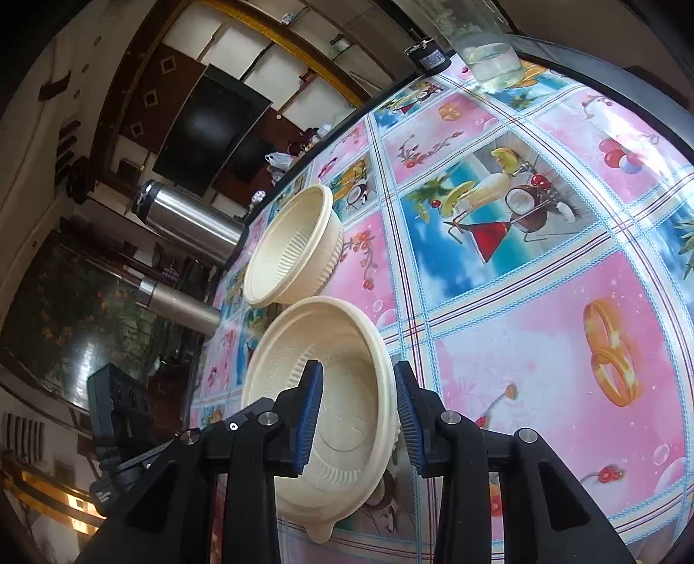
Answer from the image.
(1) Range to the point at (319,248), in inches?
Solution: 8.8
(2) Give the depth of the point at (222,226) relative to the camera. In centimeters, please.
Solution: 56.3
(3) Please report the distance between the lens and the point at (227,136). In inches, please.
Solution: 72.6
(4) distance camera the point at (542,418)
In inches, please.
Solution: 3.6
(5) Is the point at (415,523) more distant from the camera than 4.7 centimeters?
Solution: yep
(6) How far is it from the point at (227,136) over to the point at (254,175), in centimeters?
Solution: 54.6
